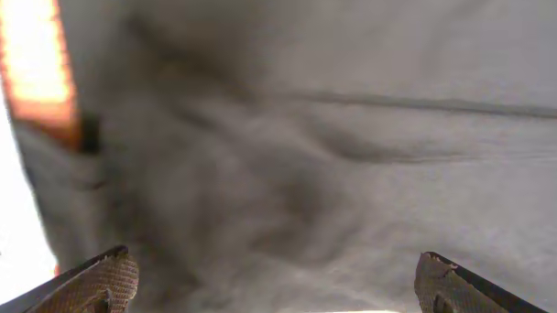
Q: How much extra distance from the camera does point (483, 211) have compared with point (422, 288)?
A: ~9.8cm
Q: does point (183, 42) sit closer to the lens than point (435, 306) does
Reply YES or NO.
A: NO
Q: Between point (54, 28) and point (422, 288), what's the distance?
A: ~18.6cm
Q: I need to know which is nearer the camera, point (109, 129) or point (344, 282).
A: point (109, 129)
